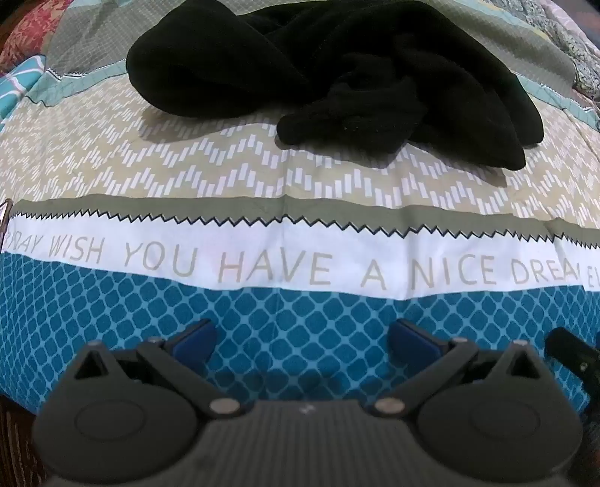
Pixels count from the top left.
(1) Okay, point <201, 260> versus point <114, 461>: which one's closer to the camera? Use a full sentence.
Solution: Comparing how far point <201, 260> and point <114, 461> are from the camera, the nearer is point <114, 461>.
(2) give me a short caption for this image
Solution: Crumpled black cloth on a patterned bed cover, seen from a gripper camera.
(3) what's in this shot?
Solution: A gripper is held over a patterned fabric with blue, white and beige bands and printed lettering, with a crumpled black cloth lying on top.
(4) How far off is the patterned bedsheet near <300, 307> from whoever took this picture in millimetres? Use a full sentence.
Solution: Along the camera's viewing axis, the patterned bedsheet near <300, 307> is 139 mm out.
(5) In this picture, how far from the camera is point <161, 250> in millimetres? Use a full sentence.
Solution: Seen from the camera, point <161, 250> lies at a depth of 151 mm.
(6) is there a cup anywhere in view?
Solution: No, no cup in view.
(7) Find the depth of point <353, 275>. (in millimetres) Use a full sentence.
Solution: Relative to the camera, point <353, 275> sits at a depth of 148 mm.
